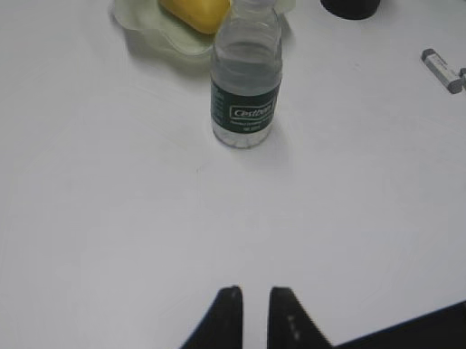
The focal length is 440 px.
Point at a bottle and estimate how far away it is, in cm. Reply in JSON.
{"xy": [246, 63], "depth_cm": 35.1}
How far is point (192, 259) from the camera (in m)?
0.376
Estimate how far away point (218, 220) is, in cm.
39.7
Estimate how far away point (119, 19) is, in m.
0.452
